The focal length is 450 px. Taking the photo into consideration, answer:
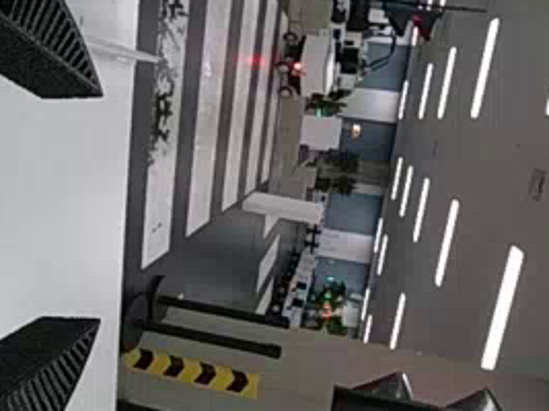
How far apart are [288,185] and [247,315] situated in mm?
5113

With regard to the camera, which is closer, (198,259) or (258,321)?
(258,321)

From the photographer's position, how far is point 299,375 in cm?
264.5

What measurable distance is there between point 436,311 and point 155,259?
472.6 cm

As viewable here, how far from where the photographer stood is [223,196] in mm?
4201

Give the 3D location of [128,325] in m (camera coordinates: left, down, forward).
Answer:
(0.818, 0.675, 2.457)

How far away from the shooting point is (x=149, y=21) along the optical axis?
86.90 inches

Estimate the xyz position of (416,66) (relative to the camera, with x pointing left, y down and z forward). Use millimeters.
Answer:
(-3734, -3671, 11920)

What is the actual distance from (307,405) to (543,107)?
330.9 centimetres

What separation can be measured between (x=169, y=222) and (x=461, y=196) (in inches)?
178.26

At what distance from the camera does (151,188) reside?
8.403ft

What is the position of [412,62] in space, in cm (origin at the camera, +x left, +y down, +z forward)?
(-371.2, -387.1, 1220.2)

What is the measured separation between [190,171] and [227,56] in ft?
3.49

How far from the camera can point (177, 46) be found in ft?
8.55

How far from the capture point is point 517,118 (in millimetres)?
4539

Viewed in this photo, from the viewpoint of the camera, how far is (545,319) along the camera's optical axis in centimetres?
329.8

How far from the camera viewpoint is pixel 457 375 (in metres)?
2.85

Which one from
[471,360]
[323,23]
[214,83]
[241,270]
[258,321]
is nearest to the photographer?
[258,321]

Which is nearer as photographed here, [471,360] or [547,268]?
[547,268]

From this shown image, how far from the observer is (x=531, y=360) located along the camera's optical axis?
133.62 inches

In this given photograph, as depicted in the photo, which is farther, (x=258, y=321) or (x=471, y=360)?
(x=471, y=360)

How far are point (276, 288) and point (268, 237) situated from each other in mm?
2805

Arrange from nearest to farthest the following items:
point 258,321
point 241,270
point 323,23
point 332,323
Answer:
point 258,321, point 241,270, point 323,23, point 332,323
